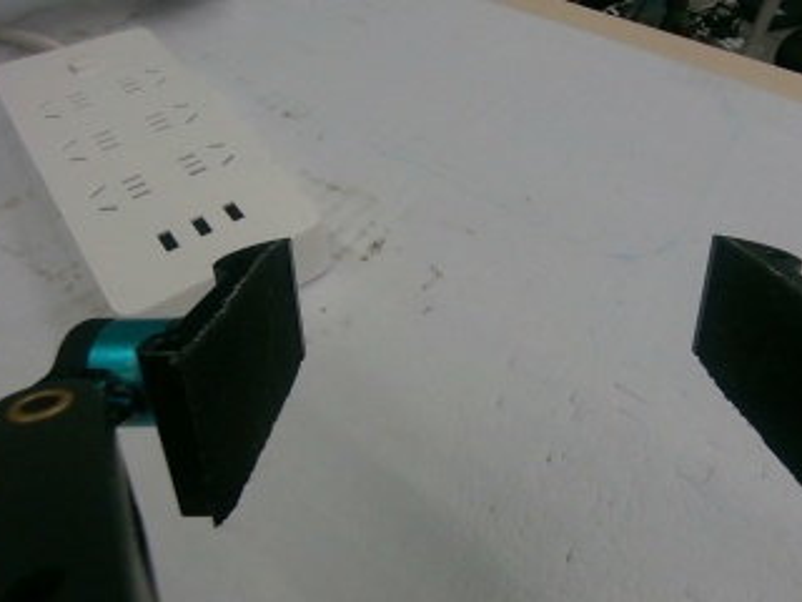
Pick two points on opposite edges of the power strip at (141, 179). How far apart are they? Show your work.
Actual size: about 8.8 cm
Edges: (66, 220), (245, 124)
Apparent size = sqrt((245 - 66)^2 + (220 - 124)^2) = 203 px
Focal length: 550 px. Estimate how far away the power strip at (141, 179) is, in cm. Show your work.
Distance = focal length * actual size / apparent size = 550 * 8.8 / 203 = 23.8 cm
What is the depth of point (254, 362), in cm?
8.9
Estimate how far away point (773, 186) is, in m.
0.29
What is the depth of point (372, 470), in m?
0.19
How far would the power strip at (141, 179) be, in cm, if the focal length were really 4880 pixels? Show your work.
Distance = focal length * actual size / apparent size = 4880 * 8.8 / 203 = 211.5 cm
